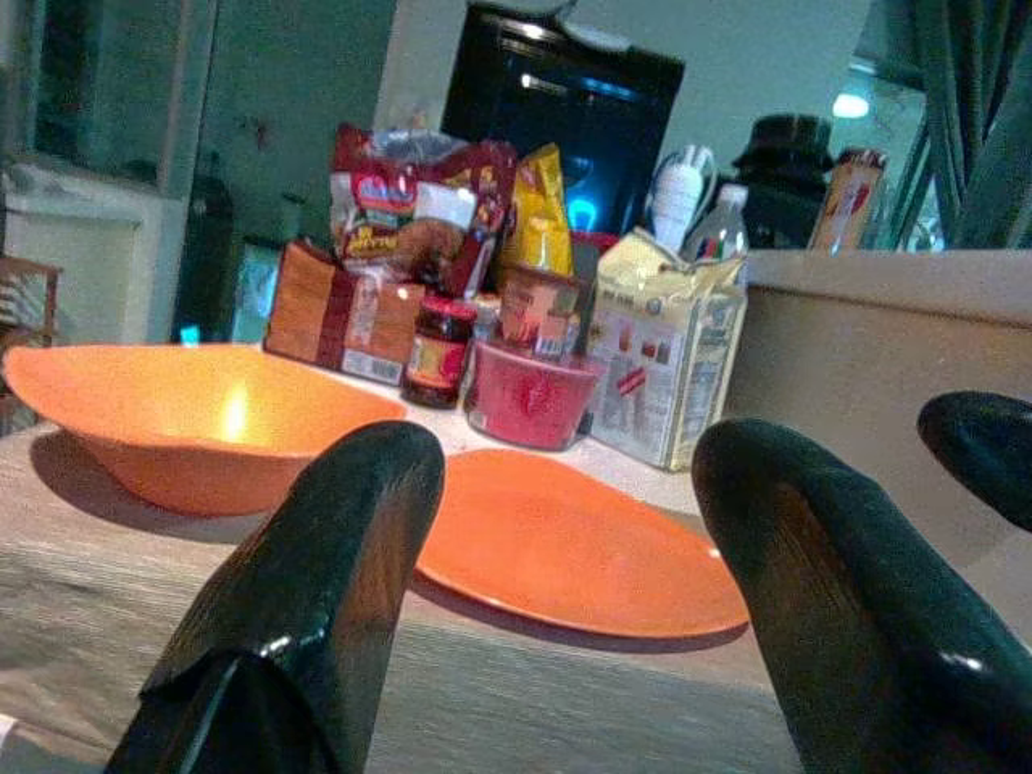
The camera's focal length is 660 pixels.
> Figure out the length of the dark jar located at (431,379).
0.106 metres, roughly.
